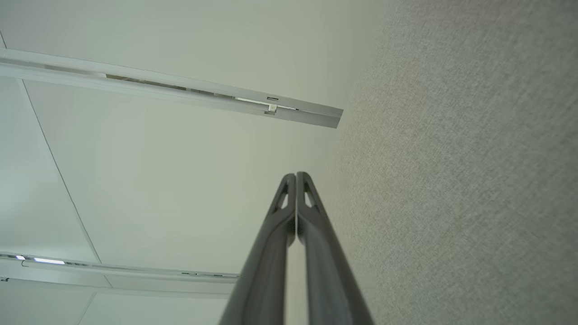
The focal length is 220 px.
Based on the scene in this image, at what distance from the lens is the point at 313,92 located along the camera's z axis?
27.66 inches

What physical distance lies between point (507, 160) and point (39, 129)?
116.0cm

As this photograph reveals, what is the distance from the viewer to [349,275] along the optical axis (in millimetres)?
59

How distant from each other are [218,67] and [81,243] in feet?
3.848

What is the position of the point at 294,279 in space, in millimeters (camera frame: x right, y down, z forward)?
(14, 279, 529)

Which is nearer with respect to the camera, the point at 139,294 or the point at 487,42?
the point at 487,42

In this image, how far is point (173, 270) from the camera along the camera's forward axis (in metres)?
1.238

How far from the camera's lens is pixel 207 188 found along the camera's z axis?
0.917 metres

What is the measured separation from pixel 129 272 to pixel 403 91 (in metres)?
1.557

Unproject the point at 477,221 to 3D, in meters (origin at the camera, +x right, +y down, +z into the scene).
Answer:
(0.121, 0.038, 0.140)

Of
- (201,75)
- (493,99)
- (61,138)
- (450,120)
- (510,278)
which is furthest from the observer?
(61,138)

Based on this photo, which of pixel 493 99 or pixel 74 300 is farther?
pixel 74 300

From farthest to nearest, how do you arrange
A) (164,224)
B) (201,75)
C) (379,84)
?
(164,224)
(201,75)
(379,84)

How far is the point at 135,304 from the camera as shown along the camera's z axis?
3.946 feet

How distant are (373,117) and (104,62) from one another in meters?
0.769

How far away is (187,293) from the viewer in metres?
1.272

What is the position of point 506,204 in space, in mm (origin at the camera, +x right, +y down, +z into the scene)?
(126, 25, 125)

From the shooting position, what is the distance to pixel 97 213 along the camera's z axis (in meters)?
0.970

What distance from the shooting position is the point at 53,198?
0.907 m

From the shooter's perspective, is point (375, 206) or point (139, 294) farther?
point (139, 294)

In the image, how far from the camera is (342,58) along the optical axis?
64.7 centimetres

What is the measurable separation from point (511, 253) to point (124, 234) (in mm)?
1340

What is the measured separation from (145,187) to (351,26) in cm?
93.6
